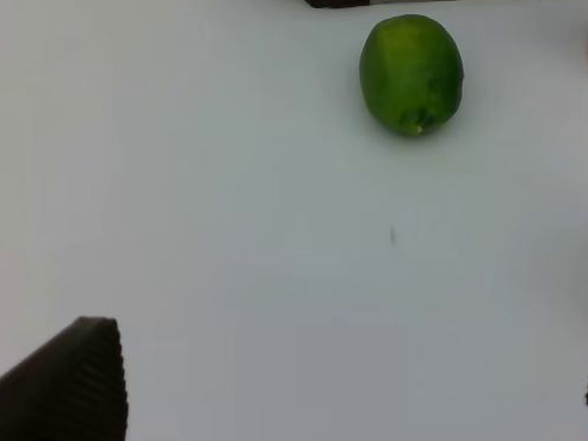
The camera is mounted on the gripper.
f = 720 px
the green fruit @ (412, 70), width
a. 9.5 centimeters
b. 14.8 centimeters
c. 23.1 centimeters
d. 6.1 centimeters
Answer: d.
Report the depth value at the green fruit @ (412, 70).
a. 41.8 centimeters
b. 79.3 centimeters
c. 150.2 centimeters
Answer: a.
